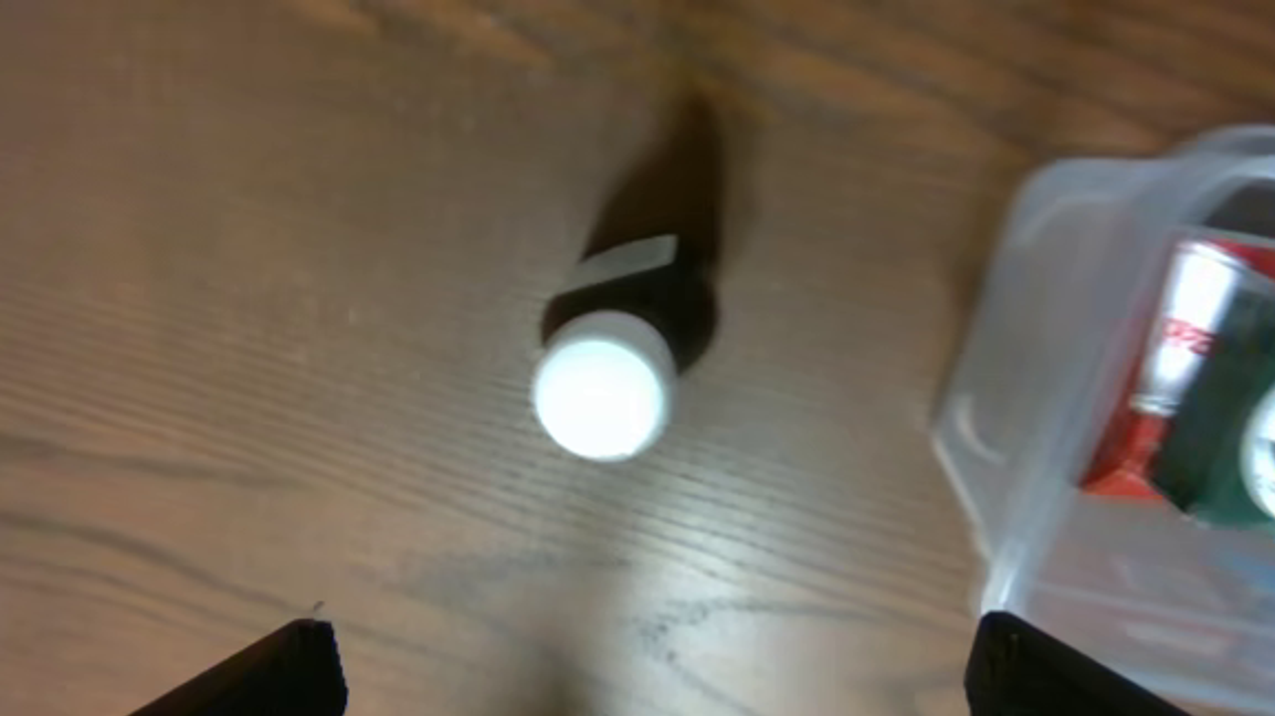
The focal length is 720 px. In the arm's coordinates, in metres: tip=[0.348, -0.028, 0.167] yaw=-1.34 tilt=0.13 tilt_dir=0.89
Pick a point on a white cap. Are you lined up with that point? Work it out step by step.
White cap: at (604, 376)
Where the gripper would land: (659, 445)
Offset right in the image ≈ -0.012 m
Offset up in the image ≈ 0.016 m
Image right, in the arm's axes = (cos(yaw), sin(yaw)) = (cos(-1.34), sin(-1.34)) = (0.229, -0.973)
Image up, in the arm's axes = (-sin(yaw), cos(yaw)) = (0.973, 0.229)
Move = offset right × image right + offset up × image up = -0.012 × (0.229, -0.973) + 0.016 × (0.973, 0.229) = (0.013, 0.015) m
Goal = tip + move = (0.348, -0.028) + (0.013, 0.015) = (0.361, -0.013) m
Length of the move = √(0.013² + 0.015²) = 0.01985 m
Lined up (within 0.02 m)? 0.01985 < 0.02, so yes
